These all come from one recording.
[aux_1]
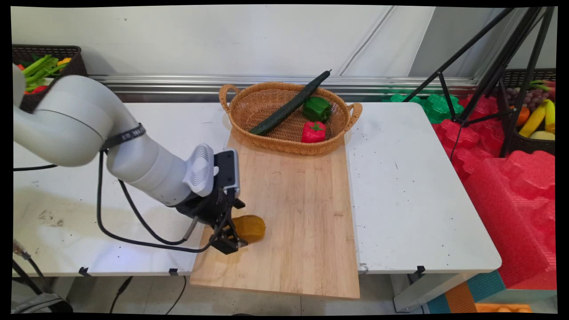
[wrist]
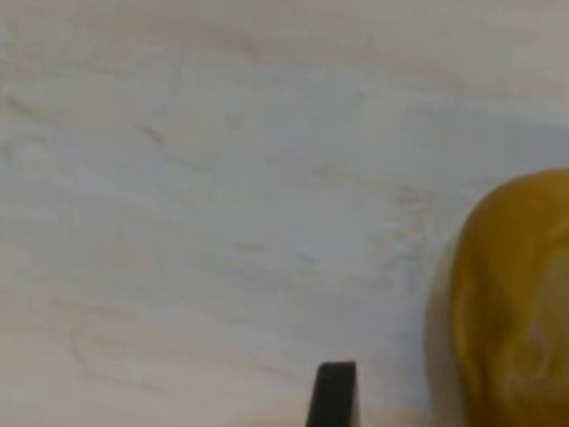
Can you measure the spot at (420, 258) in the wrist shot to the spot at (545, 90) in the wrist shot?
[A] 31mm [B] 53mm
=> B
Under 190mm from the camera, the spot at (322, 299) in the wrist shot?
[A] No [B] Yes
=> A
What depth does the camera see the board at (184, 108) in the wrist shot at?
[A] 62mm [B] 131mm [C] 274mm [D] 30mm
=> C
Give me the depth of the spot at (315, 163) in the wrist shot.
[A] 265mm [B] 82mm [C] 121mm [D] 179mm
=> A
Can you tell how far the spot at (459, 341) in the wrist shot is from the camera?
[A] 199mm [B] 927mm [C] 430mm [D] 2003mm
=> A
